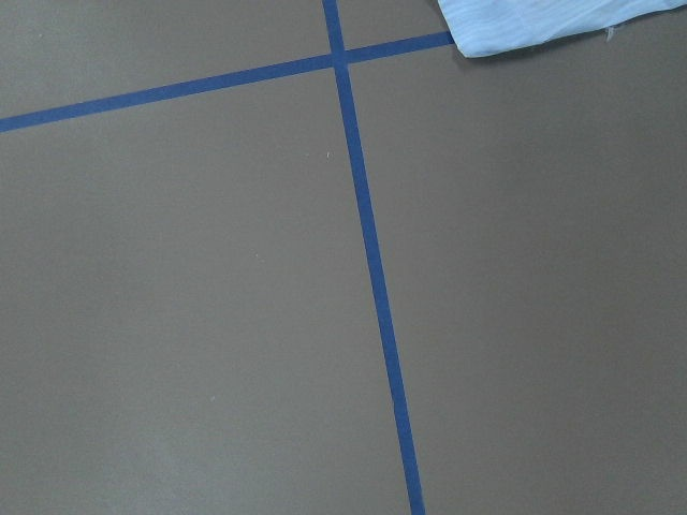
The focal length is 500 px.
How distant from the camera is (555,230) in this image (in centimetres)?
35.6

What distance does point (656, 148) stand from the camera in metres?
0.352

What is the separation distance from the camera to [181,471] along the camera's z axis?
37.0 centimetres

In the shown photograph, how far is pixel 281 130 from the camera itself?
36.5 cm

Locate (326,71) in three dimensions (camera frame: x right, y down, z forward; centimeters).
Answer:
(-1.3, -13.8, 36.3)

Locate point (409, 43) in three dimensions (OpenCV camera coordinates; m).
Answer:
(0.047, -0.157, 0.360)

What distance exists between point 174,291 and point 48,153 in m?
0.141

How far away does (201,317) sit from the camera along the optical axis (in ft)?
1.211

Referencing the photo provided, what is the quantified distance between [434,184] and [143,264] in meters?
0.222

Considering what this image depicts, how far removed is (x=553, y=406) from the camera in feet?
1.171

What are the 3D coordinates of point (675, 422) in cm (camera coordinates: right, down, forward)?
(23.6, 11.5, 35.3)

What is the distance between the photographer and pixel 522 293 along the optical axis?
35.8cm

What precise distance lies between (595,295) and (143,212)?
0.333m

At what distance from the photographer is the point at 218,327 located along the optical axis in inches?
14.51

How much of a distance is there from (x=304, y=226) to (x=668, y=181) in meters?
0.260

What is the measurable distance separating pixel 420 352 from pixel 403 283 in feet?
0.168

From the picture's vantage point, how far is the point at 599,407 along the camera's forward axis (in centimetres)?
35.5

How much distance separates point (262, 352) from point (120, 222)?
143 millimetres
